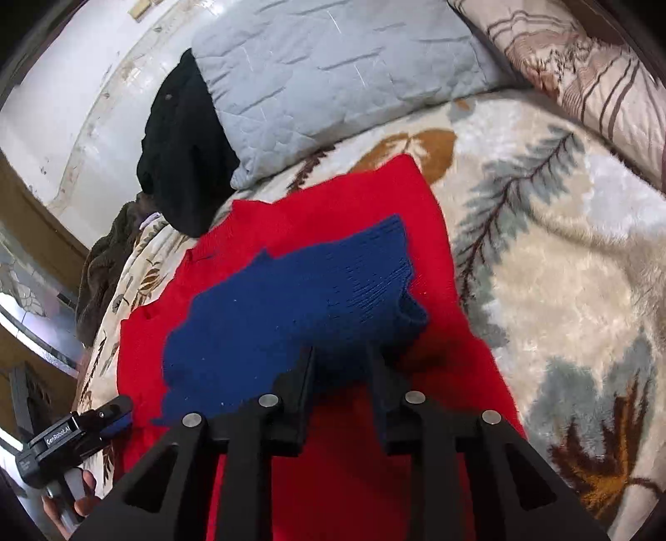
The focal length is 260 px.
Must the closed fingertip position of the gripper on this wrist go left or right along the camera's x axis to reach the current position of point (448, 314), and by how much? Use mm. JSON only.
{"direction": "right", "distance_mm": 47}

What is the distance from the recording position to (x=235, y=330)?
5.73 inches

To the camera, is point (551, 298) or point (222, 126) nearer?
point (551, 298)

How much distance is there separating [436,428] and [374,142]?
0.285 m

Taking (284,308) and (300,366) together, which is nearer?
(300,366)

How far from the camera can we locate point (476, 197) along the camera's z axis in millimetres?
149

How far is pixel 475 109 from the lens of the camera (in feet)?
0.695

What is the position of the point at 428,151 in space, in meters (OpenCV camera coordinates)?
(0.082, -0.121, 0.198)

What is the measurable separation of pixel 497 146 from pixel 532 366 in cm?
18.0

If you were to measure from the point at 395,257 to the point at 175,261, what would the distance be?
1.293 feet

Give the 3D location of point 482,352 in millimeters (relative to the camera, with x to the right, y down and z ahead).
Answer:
(60, 28, 91)

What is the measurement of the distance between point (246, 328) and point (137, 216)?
668mm

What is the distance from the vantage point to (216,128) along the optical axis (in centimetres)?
32.3

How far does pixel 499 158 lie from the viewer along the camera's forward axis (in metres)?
0.152

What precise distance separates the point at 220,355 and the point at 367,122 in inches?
12.09

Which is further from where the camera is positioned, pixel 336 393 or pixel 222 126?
pixel 222 126

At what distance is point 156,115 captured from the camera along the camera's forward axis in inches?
16.90

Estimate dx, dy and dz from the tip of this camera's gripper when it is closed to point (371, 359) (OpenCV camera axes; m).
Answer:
(0.012, -0.009, -0.035)

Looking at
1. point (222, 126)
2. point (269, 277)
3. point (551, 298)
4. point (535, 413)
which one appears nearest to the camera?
point (535, 413)

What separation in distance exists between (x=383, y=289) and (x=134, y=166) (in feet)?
3.356

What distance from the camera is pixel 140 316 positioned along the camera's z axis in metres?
0.264

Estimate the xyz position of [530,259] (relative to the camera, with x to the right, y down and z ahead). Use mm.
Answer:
(102, -14, 107)

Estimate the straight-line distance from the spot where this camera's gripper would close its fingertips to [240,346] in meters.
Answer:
0.057

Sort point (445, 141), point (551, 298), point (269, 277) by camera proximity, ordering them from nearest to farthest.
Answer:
point (551, 298), point (269, 277), point (445, 141)

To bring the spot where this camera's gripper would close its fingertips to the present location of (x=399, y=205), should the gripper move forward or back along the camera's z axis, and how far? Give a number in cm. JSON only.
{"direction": "forward", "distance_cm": 2.8}

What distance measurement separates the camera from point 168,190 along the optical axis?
0.347 meters

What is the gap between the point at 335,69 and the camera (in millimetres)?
237
